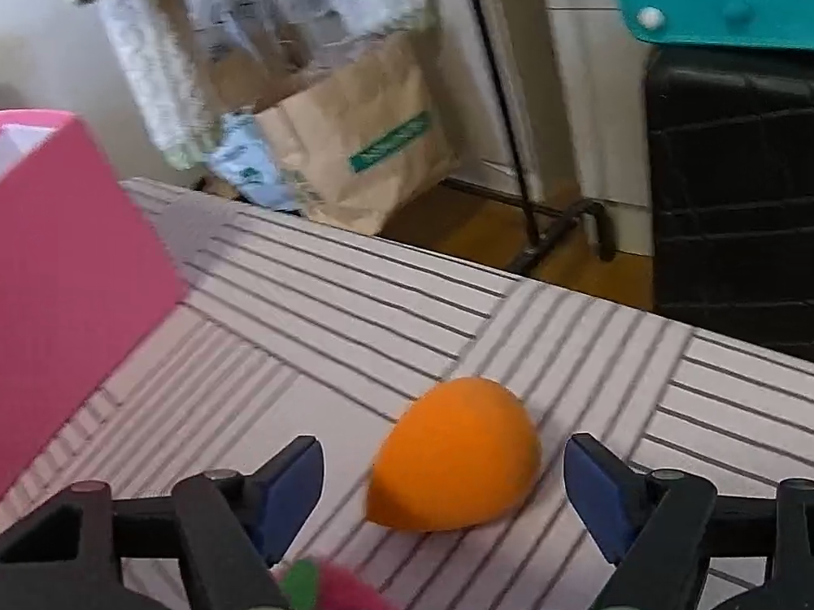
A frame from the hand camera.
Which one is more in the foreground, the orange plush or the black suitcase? orange plush
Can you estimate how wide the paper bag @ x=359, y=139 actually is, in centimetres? 29.1
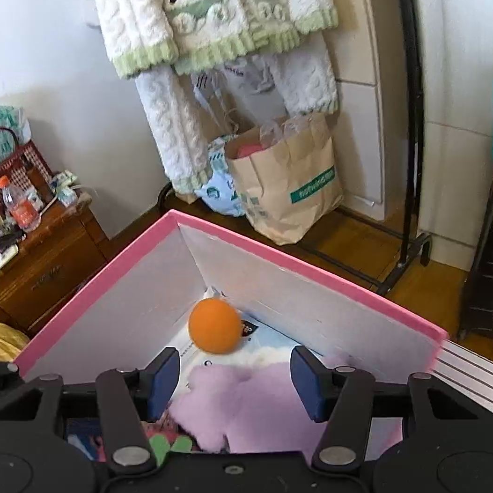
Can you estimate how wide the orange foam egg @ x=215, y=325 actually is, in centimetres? 3.9
